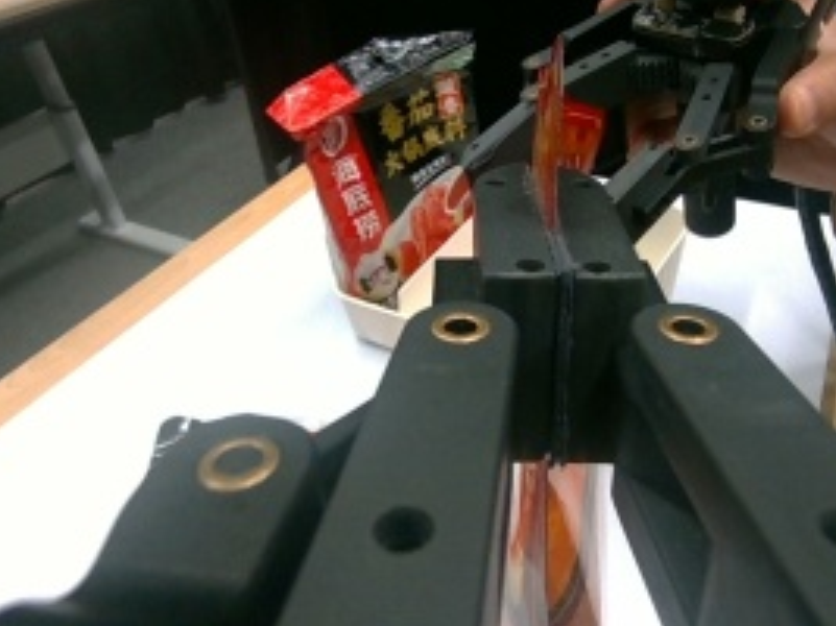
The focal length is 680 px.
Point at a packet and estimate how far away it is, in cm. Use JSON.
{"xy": [380, 120], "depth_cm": 45.4}
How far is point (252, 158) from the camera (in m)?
2.282
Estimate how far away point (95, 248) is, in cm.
191.2
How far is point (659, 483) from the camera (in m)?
0.075
